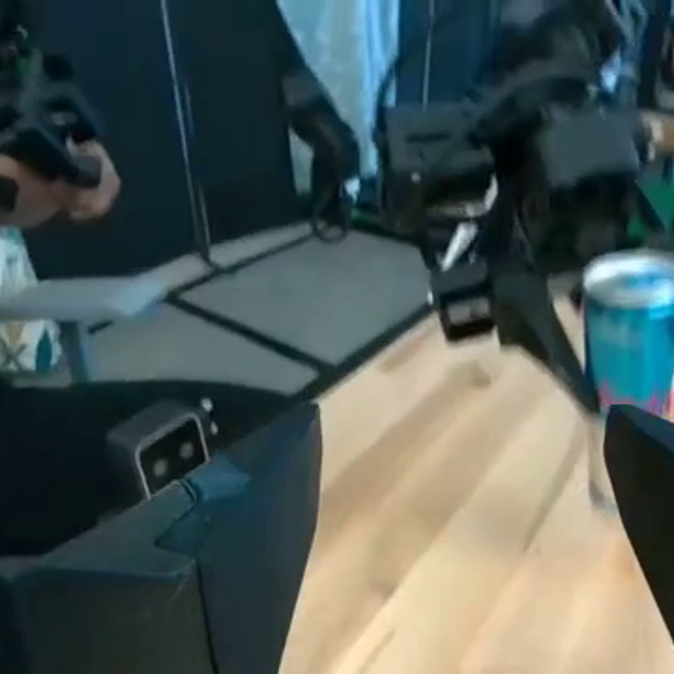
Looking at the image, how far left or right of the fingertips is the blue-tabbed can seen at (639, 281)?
Lining my fingers up with the blue-tabbed can takes a sideways move of 9.0 centimetres right.

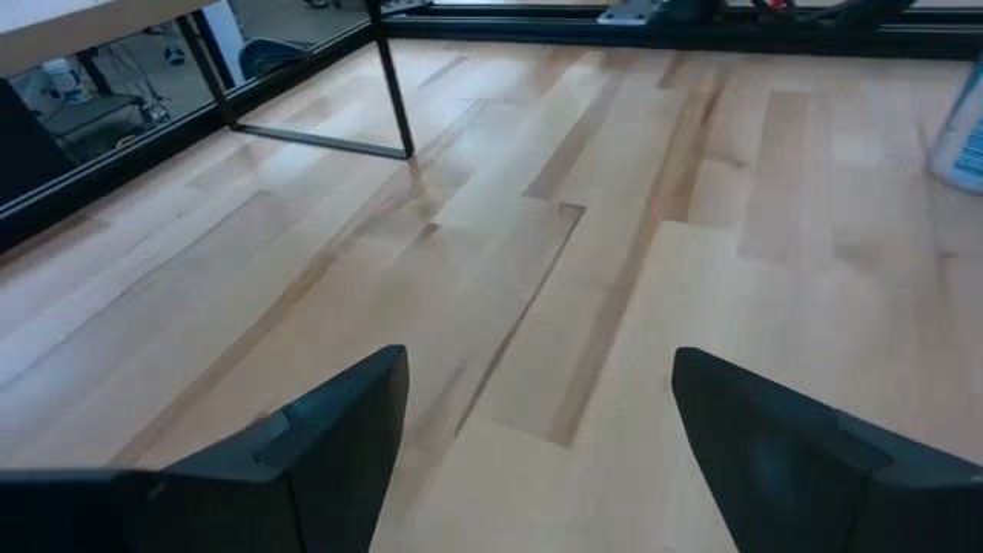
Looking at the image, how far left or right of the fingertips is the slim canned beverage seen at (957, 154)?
Lining my fingers up with the slim canned beverage seen at (957, 154) takes a sideways move of 24.3 centimetres right.

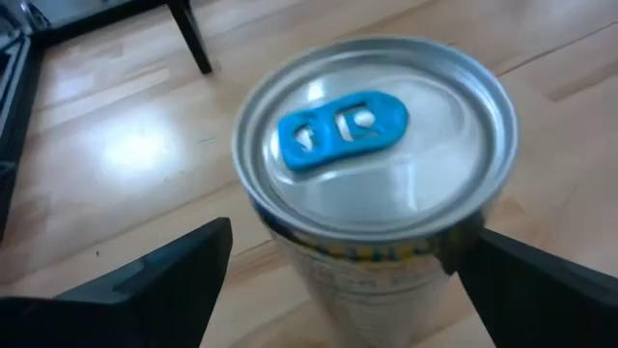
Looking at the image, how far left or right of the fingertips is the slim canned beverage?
Lining my fingers up with the slim canned beverage takes a sideways move of 0.3 centimetres right.

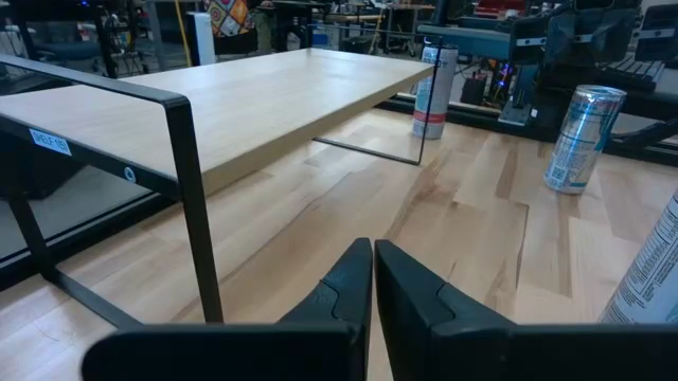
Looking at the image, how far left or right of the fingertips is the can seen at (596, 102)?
Lining my fingers up with the can seen at (596, 102) takes a sideways move of 29.1 centimetres right.

